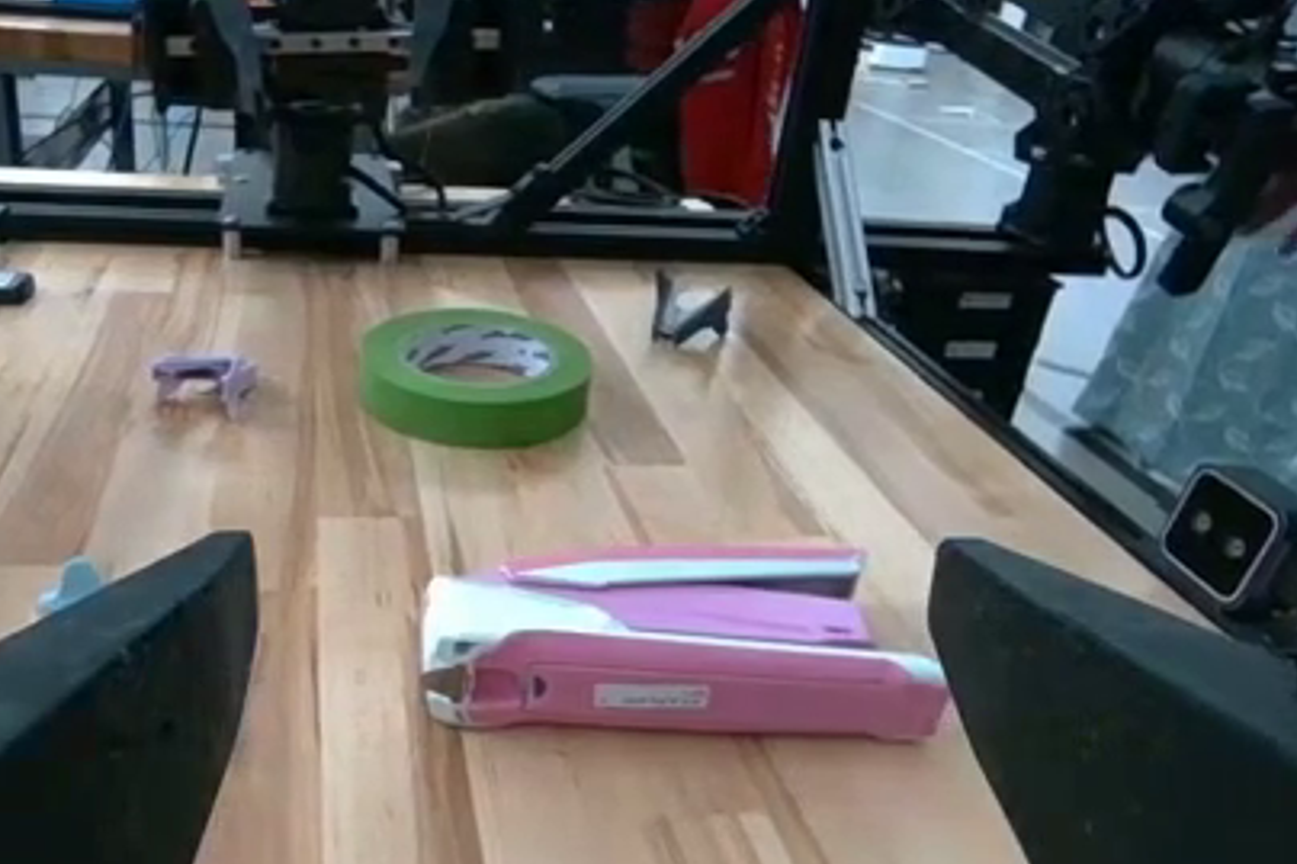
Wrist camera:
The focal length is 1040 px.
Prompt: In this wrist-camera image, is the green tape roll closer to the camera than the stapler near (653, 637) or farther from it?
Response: farther

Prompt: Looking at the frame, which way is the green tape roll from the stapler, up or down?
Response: up

